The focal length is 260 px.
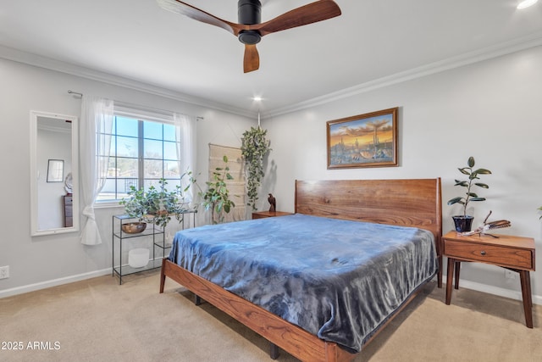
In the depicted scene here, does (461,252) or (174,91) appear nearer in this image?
(461,252)

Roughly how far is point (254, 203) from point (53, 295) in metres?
3.25

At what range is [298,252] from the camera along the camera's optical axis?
6.73ft

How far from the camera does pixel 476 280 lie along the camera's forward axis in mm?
2916

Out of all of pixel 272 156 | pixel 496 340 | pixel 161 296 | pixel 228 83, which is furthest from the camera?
pixel 272 156

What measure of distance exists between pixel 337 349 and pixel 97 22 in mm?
3117

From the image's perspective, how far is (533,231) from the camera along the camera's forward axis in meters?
2.59

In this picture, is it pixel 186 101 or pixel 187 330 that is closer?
pixel 187 330

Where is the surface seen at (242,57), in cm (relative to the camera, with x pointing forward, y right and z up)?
(296, -32, 141)

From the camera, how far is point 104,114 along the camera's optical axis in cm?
340

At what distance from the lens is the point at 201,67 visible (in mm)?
3201

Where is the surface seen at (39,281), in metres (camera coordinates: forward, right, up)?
(2.96, -2.64, -1.14)

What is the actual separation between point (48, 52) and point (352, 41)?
3274mm

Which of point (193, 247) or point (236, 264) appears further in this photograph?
point (193, 247)

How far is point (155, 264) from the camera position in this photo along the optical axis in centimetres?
386

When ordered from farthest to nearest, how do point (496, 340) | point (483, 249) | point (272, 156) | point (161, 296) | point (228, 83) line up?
point (272, 156), point (228, 83), point (161, 296), point (483, 249), point (496, 340)

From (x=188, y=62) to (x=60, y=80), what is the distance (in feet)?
5.15

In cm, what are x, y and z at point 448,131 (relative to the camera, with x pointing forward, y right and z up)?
(309, 211, 58)

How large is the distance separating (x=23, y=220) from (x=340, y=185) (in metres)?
3.94

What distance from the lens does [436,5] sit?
6.83 feet

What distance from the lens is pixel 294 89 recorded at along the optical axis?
3.98m

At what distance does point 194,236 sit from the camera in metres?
2.59

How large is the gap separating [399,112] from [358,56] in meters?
1.03
